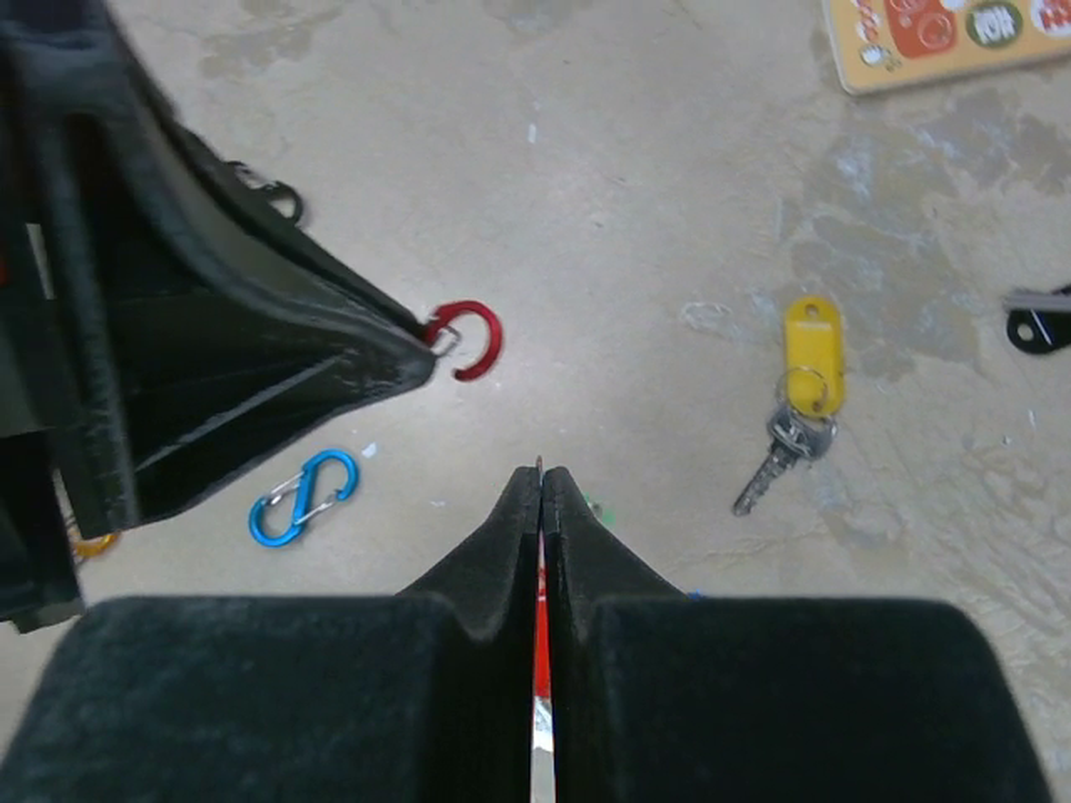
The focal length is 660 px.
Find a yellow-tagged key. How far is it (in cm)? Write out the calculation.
Position in the image: (812, 318)
Edge pixels: (814, 296), (814, 415)
Size in the image = 415 − 296 = 119 px
Actual size ≈ 4.9 cm
Distance = focal length × actual size / size in the image = 660 × 4.9 / 119 = 27.2 cm
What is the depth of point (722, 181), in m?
0.28
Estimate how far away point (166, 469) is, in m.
0.13
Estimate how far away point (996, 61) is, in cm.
26.5
